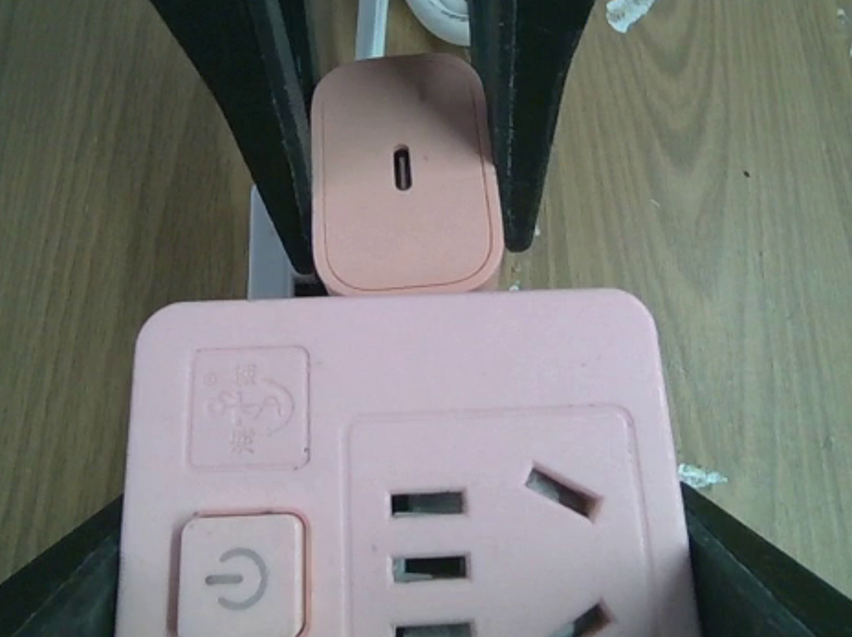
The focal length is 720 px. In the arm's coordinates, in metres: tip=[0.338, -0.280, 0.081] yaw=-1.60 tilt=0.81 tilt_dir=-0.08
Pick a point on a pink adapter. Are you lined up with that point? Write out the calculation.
Pink adapter: at (398, 498)
Going straight down, the gripper lands at: (415, 530)
Offset right in the picture ≈ -0.003 m
Offset up in the picture ≈ 0.002 m
Picture right, in the arm's axes = (cos(yaw), sin(yaw)) = (cos(-1.60), sin(-1.60)) = (-0.029, -1.000)
Picture up, in the arm's axes = (-sin(yaw), cos(yaw)) = (1.000, -0.029)
Move = offset right × picture right + offset up × picture up = -0.003 × (-0.029, -1.000) + 0.002 × (1.000, -0.029) = (0.002, 0.003) m
Goal = tip + move = (0.338, -0.280) + (0.002, 0.003) = (0.340, -0.277) m
Length of the move = √(0.002² + 0.003²) = 0.004 m
Lined up (within 0.02 m)? 0.004 < 0.02, so yes
